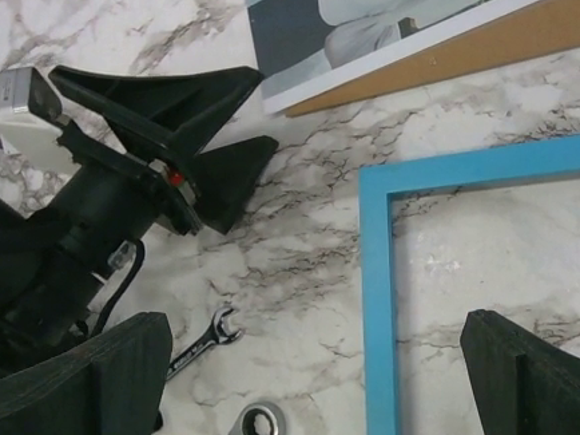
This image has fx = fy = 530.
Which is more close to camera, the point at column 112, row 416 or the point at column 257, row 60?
point at column 112, row 416
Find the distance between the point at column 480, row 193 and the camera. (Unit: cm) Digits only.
32.6
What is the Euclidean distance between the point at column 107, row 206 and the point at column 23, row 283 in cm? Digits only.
6.3
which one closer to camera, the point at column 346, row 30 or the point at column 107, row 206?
point at column 107, row 206
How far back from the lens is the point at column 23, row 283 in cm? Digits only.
28.7
